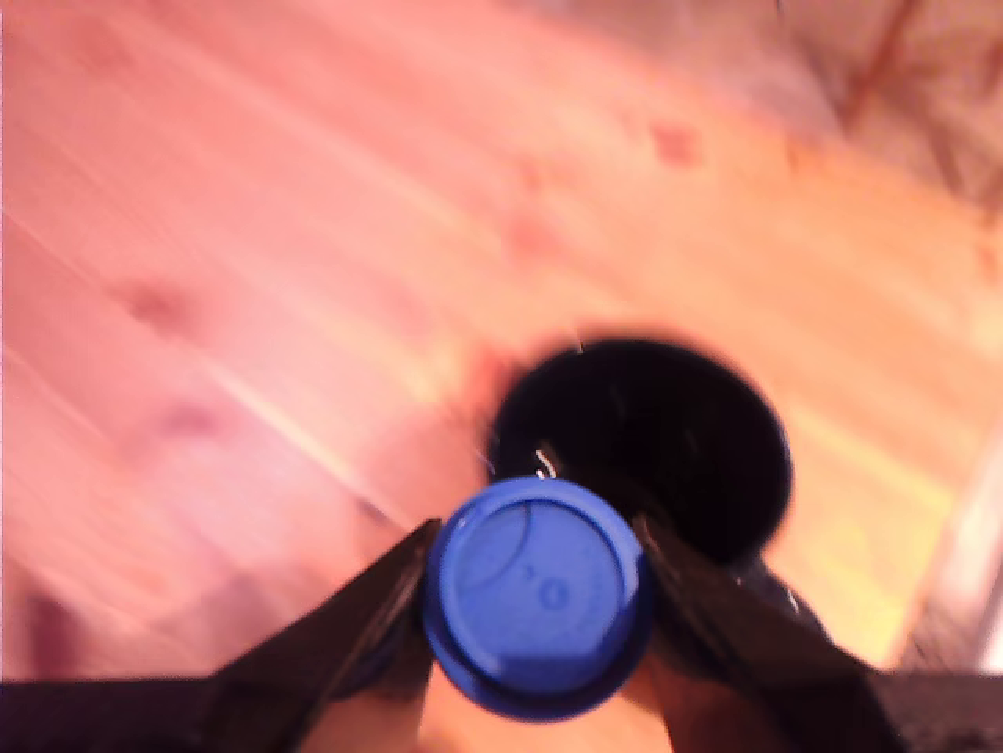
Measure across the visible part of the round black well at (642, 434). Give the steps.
Actual size ≈ 8.0 cm
Endpoints: (513, 386), (790, 489)
Size in pixels = √((790 - 513)² + (489 - 386)²) = 296 px
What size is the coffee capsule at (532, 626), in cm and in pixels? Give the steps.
Actual size ≈ 3.5 cm
Endpoints: (516, 717), (559, 481)
Size in pixels = √((559 - 516)² + (717 - 481)²) = 240 px
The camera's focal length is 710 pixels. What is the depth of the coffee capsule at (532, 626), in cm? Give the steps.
Depth = focal length · actual size / size in pixels = 710 · 3.5 / 240 = 10.4 cm
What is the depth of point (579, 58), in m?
0.42
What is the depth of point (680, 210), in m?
0.36
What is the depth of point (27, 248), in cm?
32.7
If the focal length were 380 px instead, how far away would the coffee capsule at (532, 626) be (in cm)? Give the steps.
Depth = focal length · actual size / size in pixels = 380 · 3.5 / 240 = 5.5 cm
